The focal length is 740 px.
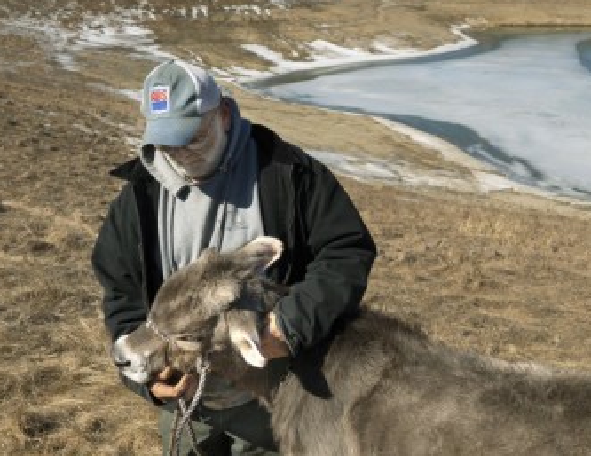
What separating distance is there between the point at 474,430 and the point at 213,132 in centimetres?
203

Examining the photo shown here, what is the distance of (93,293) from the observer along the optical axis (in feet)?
31.6

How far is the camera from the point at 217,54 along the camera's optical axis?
4810cm

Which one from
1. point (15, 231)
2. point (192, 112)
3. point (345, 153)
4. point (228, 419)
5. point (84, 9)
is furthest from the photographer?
point (84, 9)

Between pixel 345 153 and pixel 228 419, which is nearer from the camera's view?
pixel 228 419

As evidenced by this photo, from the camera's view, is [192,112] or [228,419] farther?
[228,419]

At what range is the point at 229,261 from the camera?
407cm

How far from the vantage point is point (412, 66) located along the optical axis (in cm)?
5181

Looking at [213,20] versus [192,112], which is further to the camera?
[213,20]

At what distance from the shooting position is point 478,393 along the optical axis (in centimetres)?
374

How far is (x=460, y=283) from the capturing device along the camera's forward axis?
11.5m

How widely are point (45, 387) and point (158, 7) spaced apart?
165ft

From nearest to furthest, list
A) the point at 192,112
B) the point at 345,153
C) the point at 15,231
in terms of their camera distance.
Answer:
the point at 192,112, the point at 15,231, the point at 345,153

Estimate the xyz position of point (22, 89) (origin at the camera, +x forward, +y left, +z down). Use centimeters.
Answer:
(2766, 892, -447)

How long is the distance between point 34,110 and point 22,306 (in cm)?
1511

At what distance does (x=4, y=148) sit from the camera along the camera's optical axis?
17912mm

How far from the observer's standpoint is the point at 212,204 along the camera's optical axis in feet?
14.1

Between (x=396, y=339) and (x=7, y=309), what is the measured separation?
615 cm

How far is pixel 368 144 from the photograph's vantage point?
95.2ft

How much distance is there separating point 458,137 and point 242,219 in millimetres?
29178

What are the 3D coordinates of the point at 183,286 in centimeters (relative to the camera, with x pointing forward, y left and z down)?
(415, 58, 33)

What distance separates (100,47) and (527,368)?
4385 cm

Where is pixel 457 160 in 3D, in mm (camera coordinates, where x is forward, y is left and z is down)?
(28374, -6228, -2585)
